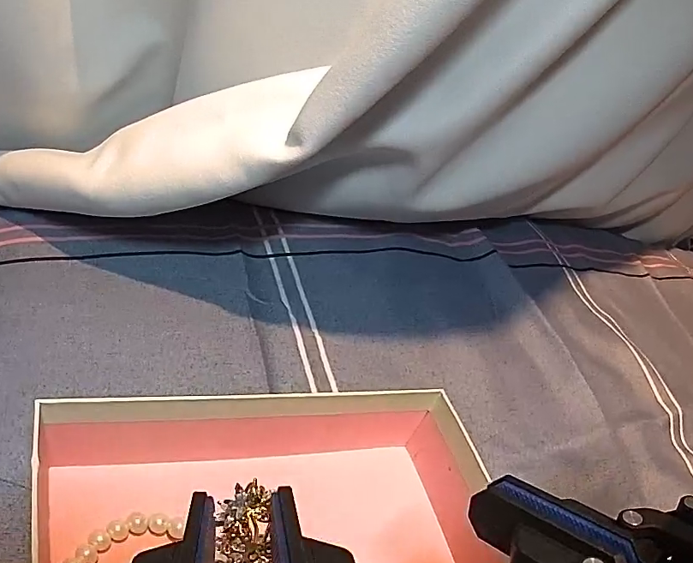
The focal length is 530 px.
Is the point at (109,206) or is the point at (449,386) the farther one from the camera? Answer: point at (449,386)
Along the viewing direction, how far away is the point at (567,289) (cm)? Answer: 48.6
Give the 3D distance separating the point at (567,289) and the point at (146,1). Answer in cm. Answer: 43.6
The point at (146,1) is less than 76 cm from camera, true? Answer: Yes.
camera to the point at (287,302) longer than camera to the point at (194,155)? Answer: Yes.
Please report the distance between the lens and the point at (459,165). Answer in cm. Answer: 35.8
